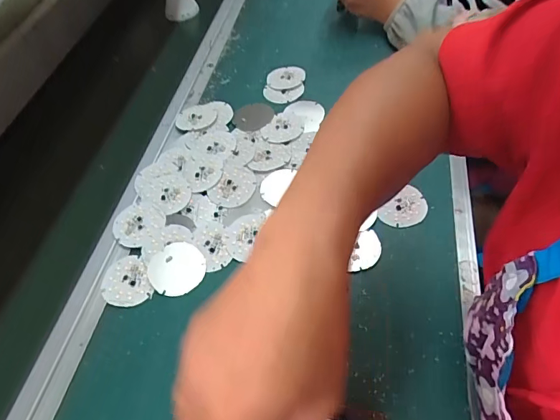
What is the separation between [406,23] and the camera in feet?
2.064

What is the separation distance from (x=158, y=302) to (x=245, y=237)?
0.116 meters

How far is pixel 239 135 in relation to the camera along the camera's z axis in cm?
57.7

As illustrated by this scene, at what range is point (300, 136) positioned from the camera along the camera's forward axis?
560mm

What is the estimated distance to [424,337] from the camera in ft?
1.258

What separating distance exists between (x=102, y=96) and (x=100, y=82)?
3.1cm

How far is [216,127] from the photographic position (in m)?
0.589

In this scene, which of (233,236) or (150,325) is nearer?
(150,325)

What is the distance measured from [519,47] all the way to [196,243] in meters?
0.362

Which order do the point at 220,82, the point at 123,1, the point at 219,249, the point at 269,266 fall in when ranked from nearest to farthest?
the point at 269,266 < the point at 219,249 < the point at 220,82 < the point at 123,1

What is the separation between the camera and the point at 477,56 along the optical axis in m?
0.233

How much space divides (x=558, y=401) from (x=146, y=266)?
386 millimetres

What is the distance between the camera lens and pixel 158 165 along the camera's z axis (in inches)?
21.40

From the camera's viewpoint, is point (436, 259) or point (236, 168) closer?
point (436, 259)

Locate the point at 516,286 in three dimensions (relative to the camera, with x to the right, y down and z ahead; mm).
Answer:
(146, 47, 248)

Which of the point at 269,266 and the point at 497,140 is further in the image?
the point at 497,140

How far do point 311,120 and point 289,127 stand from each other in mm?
33

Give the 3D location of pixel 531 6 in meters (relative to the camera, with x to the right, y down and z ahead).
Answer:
(0.142, -0.115, 0.228)

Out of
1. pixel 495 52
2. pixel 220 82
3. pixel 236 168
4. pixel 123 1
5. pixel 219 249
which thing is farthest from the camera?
pixel 123 1

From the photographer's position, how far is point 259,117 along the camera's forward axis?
603 mm

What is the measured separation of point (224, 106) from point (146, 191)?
185 millimetres

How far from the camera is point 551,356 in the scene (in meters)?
0.223

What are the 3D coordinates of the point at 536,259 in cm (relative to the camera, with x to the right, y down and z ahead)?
(15.0, 2.9, 23.5)
